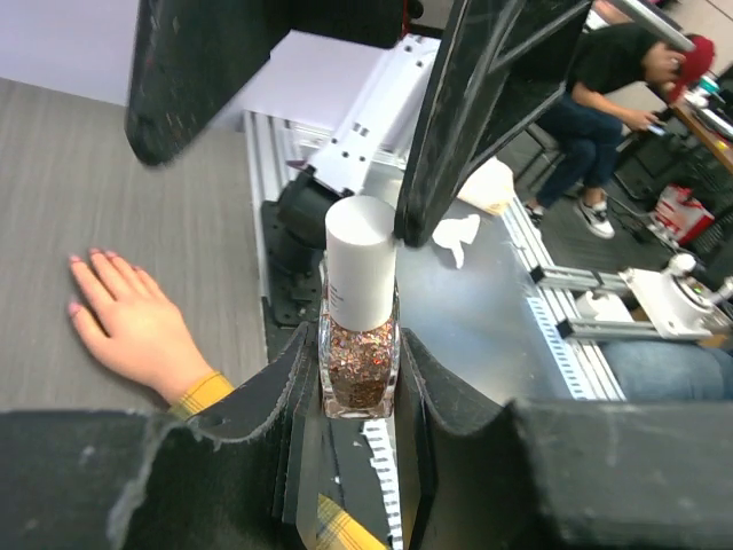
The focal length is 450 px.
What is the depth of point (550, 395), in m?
0.663
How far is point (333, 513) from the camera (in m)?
0.397
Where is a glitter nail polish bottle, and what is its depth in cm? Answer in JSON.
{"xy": [360, 355], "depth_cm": 10.7}
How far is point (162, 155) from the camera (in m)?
0.105
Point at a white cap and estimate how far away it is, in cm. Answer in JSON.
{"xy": [361, 264], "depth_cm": 8.7}
